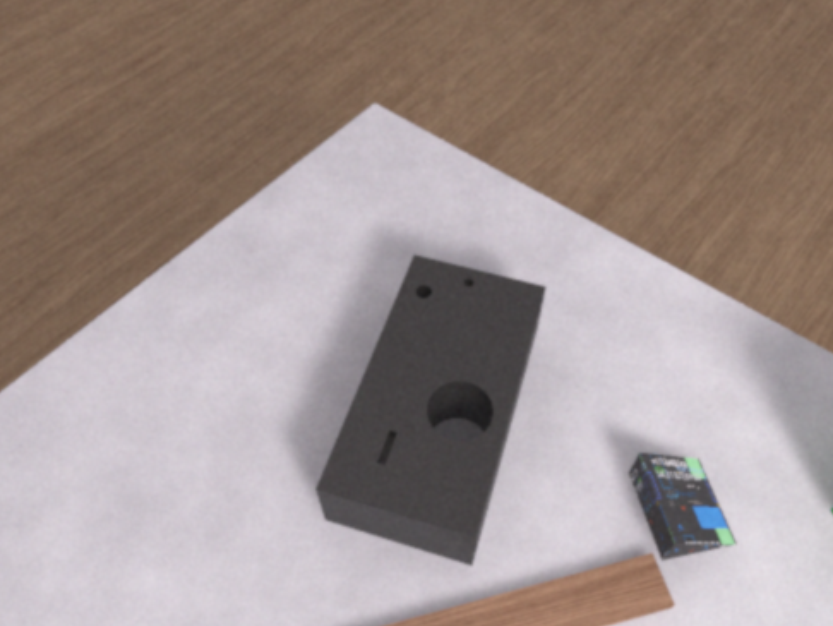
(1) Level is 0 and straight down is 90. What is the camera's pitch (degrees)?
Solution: 55
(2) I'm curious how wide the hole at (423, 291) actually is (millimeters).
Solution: 12
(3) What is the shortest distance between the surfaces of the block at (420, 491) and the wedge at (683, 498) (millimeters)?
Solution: 88
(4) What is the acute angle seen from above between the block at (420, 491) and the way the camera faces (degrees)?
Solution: 19
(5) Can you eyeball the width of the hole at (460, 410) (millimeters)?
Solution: 44
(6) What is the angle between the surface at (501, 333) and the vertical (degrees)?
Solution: 90
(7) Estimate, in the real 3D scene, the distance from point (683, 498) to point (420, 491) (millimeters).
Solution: 177
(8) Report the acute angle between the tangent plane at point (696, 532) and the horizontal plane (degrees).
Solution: 33
